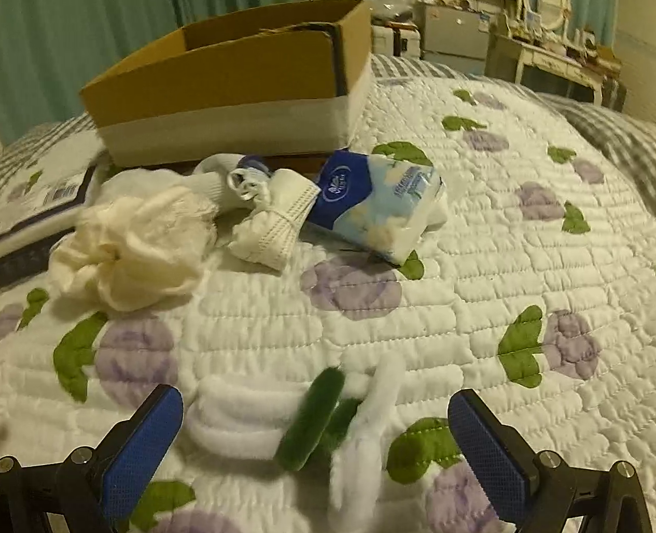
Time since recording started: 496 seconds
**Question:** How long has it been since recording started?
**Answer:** 496 seconds

**Question:** What's the distance from my viewpoint to the blue tissue pack near (374,208)? Round it. Answer in a sentence.
**Answer:** In this image, the depth of the blue tissue pack near (374,208) is roughly 16 centimeters.

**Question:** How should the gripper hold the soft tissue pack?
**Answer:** Gently, without crushing it

**Question:** What is the depth value of the point at (99,207)? Round it. Answer in a sentence.
**Answer:** The distance between the lens and the point at (99,207) is 13 centimeters.

**Question:** Would you say the white sock near (245,415) sits under 17 centimeters away from the camera?
**Answer:** Yes

**Question:** Where along the depth axis is the cream cloth near (136,249), counting from the camera? Round it. Answer in a sentence.
**Answer:** Seen from the camera, the cream cloth near (136,249) lies at a depth of 11 centimeters.

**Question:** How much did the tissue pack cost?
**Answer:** I can't tell the tissue pack's price from the photo.

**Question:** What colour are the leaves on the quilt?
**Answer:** Green

